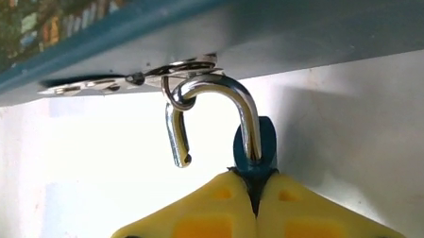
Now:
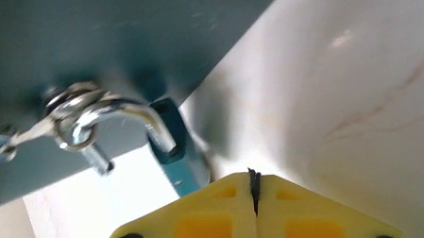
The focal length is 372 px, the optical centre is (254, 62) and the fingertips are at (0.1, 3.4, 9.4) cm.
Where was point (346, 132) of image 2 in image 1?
out of view
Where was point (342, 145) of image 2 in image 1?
out of view
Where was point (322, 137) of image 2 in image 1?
[408, 195]
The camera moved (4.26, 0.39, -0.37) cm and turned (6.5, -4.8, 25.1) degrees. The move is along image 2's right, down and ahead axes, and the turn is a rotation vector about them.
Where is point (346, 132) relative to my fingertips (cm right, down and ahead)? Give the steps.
Match in image 1: out of view, so can't triangulate
Depth by eye ~ 8.3 cm
Right of the camera = (x - centre x) * depth / focal length = (346 - 254) * 8.3 / 372 = 2.1 cm
Down from the camera = (y - centre y) * depth / focal length = (132 - 62) * 8.3 / 372 = 1.6 cm
From the fingertips = (right, down, depth) - fingertips = (2.1, 1.6, 8.3) - (0.1, 3.4, 9.4) = (2.0, -1.8, -1.1) cm
Is that point where the fingertips would close? no
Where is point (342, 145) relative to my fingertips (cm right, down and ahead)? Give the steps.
Match in image 1: out of view, so can't triangulate
Depth by eye ~ 8.5 cm
Right of the camera = (x - centre x) * depth / focal length = (342 - 254) * 8.5 / 372 = 2.0 cm
Down from the camera = (y - centre y) * depth / focal length = (145 - 62) * 8.5 / 372 = 1.9 cm
From the fingertips = (right, down, depth) - fingertips = (2.0, 1.9, 8.5) - (0.1, 3.4, 9.4) = (1.9, -1.5, -0.9) cm
Is that point where the fingertips would close? maybe
